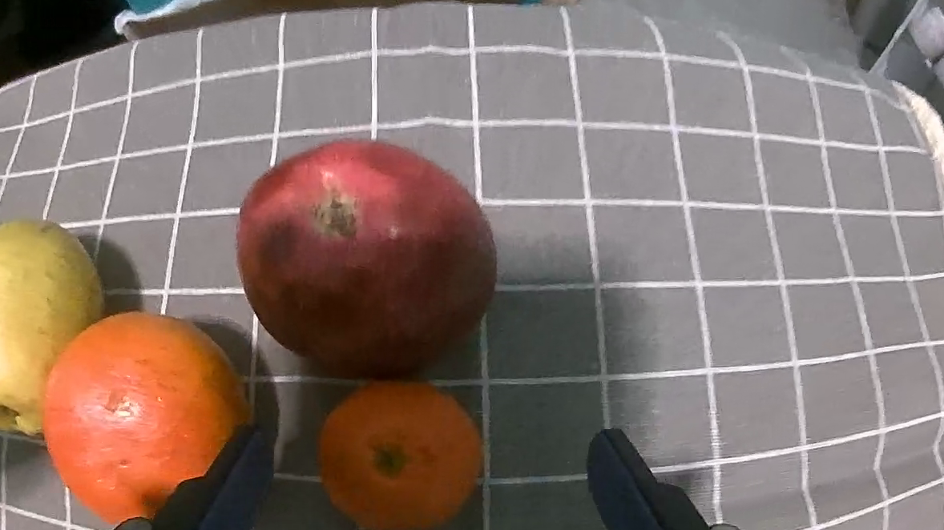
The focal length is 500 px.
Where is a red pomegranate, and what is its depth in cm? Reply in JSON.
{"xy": [365, 253], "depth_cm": 11.3}
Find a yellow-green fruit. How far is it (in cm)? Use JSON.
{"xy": [22, 292], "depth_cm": 11.6}
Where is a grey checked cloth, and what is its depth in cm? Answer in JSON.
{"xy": [734, 275], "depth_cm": 16.0}
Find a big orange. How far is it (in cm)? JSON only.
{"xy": [147, 401], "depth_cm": 10.9}
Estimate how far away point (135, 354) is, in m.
0.112
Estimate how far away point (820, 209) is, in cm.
16.0
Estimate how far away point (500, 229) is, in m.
0.172
